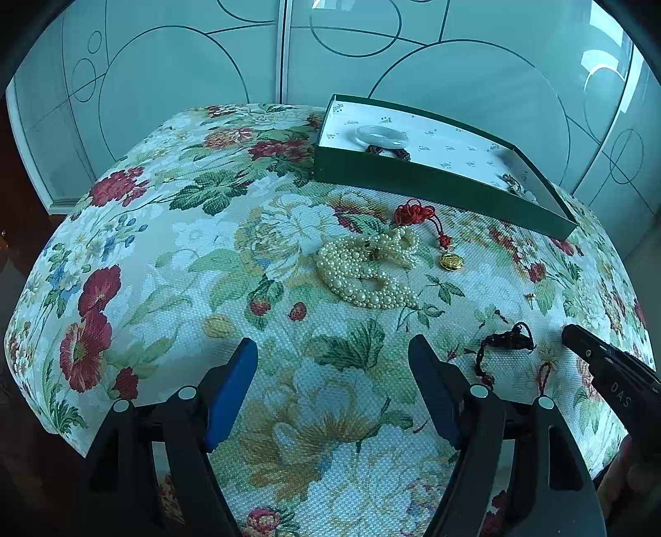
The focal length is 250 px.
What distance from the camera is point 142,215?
17.8 centimetres

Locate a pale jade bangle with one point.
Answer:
(381, 135)

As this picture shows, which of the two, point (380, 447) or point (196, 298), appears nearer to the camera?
point (380, 447)

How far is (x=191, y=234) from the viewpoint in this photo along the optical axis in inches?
6.66

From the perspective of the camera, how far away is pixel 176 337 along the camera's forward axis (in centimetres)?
12.3

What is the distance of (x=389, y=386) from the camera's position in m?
0.12

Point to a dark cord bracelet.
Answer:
(504,343)

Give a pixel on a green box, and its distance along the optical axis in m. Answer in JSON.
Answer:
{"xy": [434, 186], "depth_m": 0.206}

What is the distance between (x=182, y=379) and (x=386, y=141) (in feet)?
0.96

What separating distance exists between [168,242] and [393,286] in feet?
0.55

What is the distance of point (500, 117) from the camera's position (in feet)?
1.10

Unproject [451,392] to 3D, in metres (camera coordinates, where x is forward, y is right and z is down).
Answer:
(0.070, 0.039, 0.038)

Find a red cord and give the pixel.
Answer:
(543, 372)

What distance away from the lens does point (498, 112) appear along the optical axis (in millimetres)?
328

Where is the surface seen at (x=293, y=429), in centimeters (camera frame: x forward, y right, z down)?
(10.5, -1.9, 7.4)

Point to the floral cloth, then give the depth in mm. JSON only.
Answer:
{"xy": [165, 248], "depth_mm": 159}

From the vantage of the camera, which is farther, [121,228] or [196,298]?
[121,228]

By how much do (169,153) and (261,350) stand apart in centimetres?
28.3

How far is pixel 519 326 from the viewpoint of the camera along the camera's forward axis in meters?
0.15

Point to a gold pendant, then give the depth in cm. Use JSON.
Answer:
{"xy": [450, 261], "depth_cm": 17.3}

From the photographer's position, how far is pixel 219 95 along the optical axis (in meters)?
0.38

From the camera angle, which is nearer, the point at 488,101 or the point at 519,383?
the point at 519,383

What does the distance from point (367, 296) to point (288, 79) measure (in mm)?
436
